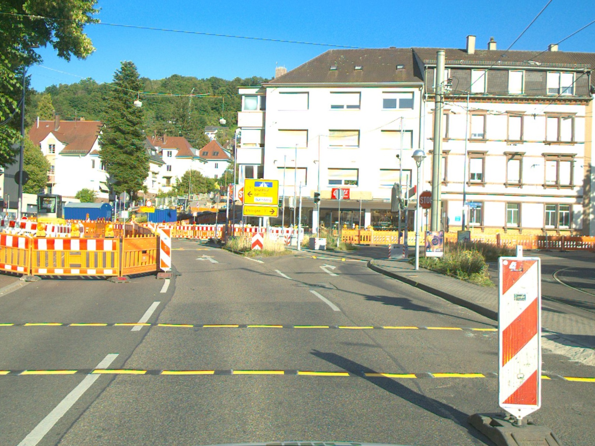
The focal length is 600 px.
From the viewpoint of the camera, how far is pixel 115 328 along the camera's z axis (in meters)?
8.42

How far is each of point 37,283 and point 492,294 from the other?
10.6 m

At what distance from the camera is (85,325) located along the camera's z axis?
343 inches

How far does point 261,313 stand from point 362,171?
39.3 m

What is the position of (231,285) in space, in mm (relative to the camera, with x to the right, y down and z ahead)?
(-1609, 1432, 14492)

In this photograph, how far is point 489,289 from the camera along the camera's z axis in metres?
14.1

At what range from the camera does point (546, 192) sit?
158ft

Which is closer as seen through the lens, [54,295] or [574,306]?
[54,295]

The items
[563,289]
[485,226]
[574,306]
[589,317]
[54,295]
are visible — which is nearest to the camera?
[589,317]

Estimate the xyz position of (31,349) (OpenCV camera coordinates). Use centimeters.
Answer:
(-315, 143, 705)

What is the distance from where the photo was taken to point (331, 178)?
49.2 metres

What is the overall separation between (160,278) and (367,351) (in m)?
9.68

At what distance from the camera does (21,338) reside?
7738mm

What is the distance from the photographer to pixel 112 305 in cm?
1072

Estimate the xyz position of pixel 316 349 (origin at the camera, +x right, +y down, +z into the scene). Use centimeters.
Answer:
(23, 148, 734)

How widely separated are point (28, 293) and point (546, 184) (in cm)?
4394

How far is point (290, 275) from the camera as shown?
17.6 metres

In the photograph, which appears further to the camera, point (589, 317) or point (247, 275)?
point (247, 275)

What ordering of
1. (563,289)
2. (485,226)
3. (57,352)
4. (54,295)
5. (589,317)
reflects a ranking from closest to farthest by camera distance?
(57,352), (589,317), (54,295), (563,289), (485,226)

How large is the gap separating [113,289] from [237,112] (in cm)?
3908

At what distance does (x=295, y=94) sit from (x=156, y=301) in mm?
40302

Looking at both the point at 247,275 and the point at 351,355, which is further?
the point at 247,275

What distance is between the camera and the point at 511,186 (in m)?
48.1
